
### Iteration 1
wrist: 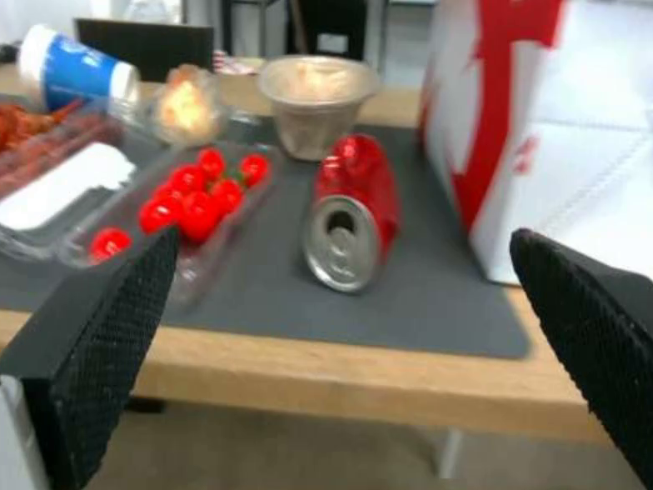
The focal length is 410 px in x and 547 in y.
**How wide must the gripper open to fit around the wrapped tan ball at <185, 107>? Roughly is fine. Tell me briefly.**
8cm or so.


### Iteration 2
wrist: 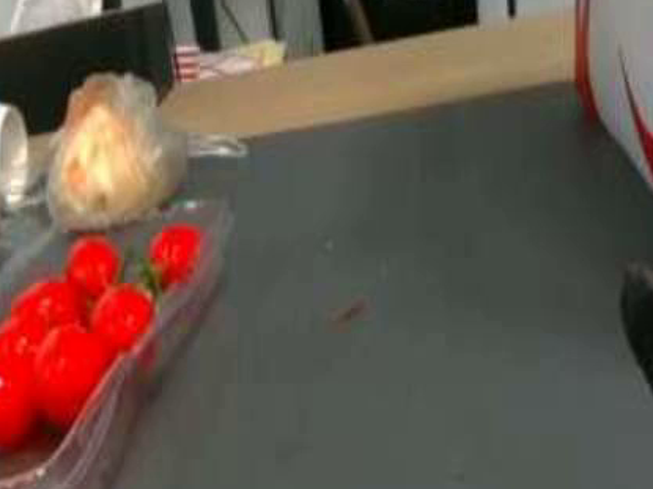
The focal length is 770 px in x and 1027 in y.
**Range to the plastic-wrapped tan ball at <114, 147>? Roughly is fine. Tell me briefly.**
Roughly 48cm from the viewpoint.

